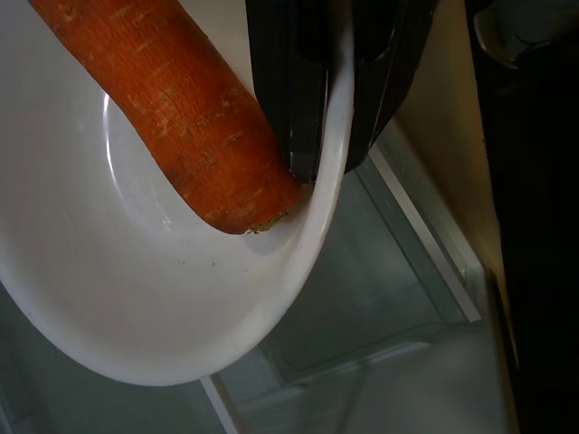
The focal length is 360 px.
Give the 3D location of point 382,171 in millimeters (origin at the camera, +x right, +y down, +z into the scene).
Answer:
(105, -60, 401)

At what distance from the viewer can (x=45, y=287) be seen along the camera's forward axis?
137 millimetres

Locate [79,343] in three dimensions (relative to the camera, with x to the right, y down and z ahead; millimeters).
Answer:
(-74, 42, 125)

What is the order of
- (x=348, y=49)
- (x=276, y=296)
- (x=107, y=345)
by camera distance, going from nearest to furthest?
(x=348, y=49) → (x=276, y=296) → (x=107, y=345)

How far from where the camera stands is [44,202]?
0.152 metres

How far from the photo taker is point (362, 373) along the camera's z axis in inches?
16.33

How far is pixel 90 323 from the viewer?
5.17 inches

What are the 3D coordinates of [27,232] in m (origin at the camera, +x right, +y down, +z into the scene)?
(-0.106, 0.003, 0.144)

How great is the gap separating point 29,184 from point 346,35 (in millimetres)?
149

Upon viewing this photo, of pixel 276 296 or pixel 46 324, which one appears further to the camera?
pixel 46 324

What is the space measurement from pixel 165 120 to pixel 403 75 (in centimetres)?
6.3

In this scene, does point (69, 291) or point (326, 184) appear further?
point (69, 291)

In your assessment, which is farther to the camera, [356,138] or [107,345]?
[107,345]

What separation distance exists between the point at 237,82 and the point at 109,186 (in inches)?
3.88

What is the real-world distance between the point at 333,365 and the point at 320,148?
1.450ft

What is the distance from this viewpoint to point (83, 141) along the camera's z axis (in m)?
0.163

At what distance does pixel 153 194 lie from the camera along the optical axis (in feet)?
0.519

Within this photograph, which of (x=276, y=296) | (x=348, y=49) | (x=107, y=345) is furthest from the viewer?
(x=107, y=345)

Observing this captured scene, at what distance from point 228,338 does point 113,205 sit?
0.318ft

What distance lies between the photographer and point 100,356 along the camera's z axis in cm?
12.1

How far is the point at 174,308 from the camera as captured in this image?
13.4 centimetres

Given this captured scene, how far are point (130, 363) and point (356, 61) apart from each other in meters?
0.112

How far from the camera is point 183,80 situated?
0.315 feet
